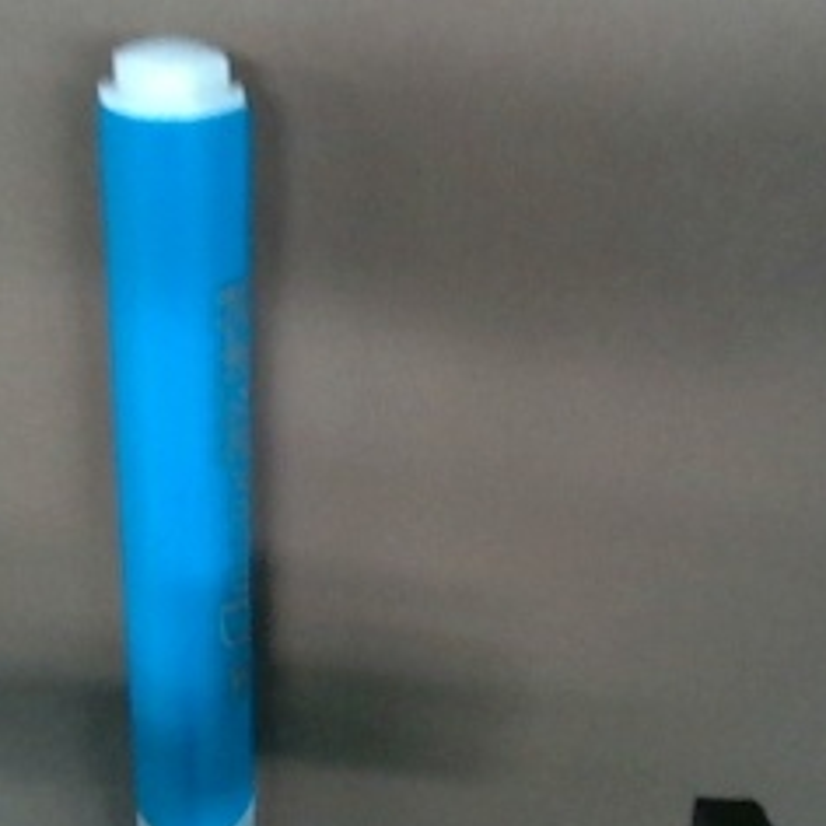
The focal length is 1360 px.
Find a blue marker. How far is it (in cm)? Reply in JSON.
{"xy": [173, 106], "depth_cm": 13.8}
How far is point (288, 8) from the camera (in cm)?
14.5
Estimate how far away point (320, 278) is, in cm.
15.6
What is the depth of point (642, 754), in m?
0.179
